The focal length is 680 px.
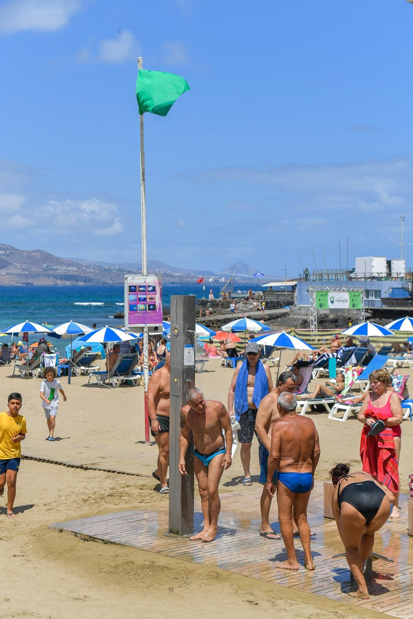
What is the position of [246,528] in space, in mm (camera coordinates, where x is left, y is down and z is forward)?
(-365, 2012, 6203)

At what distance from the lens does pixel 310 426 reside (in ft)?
16.7

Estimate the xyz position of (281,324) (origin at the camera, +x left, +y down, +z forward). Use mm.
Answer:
(-5061, 1012, 45594)

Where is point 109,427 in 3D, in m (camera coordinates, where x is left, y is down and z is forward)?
(1.77, 2.16, 12.32)

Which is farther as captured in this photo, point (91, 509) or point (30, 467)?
point (30, 467)

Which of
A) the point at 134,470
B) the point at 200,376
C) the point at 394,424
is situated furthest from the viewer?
the point at 200,376

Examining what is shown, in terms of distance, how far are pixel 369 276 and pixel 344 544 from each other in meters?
43.5

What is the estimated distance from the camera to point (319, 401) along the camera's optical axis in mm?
13117

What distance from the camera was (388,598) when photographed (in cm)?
453

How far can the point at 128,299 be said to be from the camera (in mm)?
9742

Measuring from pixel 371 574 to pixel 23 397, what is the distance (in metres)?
12.2

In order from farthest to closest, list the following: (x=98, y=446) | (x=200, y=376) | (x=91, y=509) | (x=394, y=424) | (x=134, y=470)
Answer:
(x=200, y=376)
(x=98, y=446)
(x=134, y=470)
(x=91, y=509)
(x=394, y=424)

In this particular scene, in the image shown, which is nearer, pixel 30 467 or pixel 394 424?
pixel 394 424

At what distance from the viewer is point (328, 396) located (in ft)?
43.6

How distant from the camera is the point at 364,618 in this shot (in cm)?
421

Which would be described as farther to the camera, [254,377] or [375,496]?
[254,377]

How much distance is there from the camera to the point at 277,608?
445 centimetres

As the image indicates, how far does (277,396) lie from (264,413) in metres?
0.22

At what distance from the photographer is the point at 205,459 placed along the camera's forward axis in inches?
229

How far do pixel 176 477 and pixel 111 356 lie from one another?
11985mm

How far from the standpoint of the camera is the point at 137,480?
8242 millimetres

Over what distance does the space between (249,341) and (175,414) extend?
17249 millimetres

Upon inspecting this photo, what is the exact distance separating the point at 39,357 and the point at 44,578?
51.1 ft
